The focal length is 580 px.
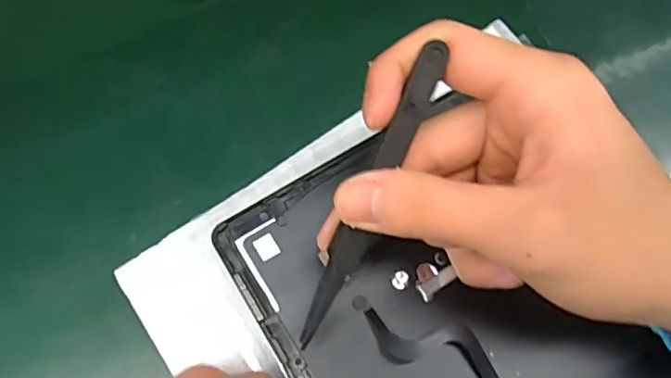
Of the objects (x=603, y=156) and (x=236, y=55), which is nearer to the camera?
(x=603, y=156)

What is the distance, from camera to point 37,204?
25.0 cm

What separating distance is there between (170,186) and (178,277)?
4.0 cm

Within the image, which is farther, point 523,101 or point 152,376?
point 152,376

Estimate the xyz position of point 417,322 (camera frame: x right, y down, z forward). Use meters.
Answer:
(0.033, 0.054, 0.233)

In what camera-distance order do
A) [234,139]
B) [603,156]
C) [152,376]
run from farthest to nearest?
[234,139] > [152,376] > [603,156]

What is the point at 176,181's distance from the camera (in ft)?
0.811

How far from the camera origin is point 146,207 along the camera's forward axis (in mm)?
245

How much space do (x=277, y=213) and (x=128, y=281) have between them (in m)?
0.065

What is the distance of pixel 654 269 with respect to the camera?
0.562 feet

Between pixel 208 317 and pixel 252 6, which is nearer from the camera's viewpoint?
pixel 208 317

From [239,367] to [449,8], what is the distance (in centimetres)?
18.8

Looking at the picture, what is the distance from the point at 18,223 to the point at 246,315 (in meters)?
0.107

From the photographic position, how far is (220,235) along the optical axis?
0.777ft

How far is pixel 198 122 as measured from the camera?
25.4 centimetres

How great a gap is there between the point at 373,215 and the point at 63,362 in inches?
5.58

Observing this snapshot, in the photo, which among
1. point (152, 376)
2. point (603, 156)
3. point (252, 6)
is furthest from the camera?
point (252, 6)

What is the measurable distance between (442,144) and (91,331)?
0.511ft

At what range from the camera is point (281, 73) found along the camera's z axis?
0.266 meters

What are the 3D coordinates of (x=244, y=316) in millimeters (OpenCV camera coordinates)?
(-36, 50, 230)

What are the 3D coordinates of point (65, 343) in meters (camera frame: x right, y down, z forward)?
(-0.108, 0.061, 0.232)

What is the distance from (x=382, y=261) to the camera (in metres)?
0.235

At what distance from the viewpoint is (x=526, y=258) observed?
0.548ft
